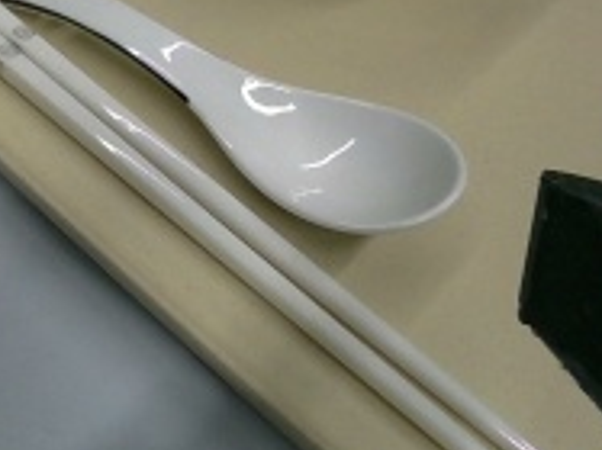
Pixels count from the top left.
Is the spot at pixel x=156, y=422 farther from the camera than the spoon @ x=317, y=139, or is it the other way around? spoon @ x=317, y=139
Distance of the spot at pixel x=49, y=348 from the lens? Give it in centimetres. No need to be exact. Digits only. 15
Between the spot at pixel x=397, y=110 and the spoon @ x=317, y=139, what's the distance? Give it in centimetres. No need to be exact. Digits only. 4
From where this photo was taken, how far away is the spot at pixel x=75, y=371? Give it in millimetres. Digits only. 147
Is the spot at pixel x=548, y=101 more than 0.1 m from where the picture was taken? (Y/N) Y
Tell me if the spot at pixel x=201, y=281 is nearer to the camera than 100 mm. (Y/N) N
